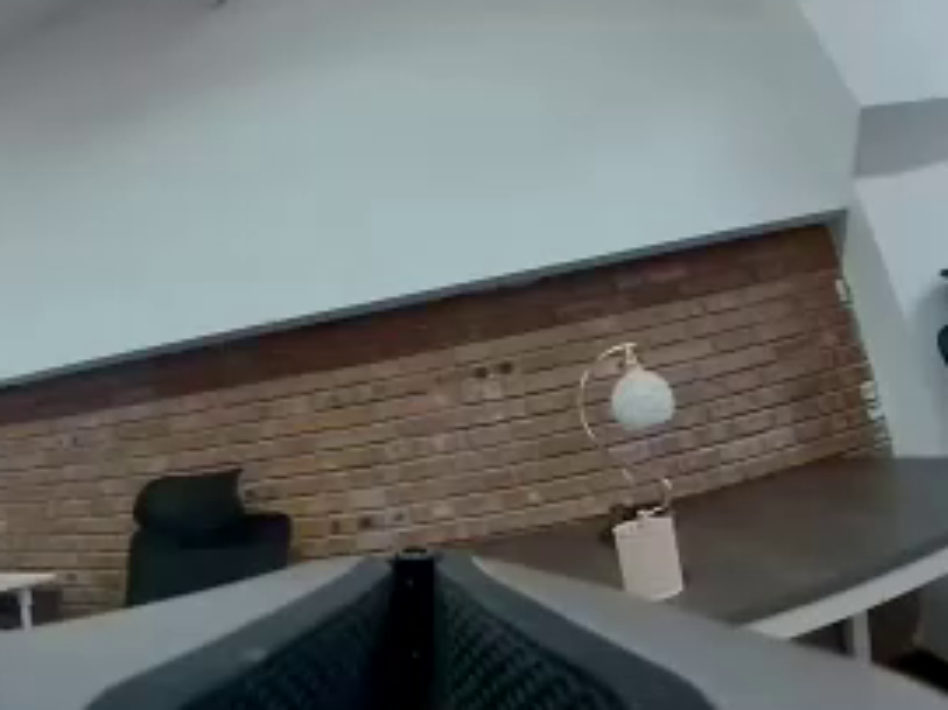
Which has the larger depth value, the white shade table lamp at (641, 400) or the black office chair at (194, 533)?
black office chair
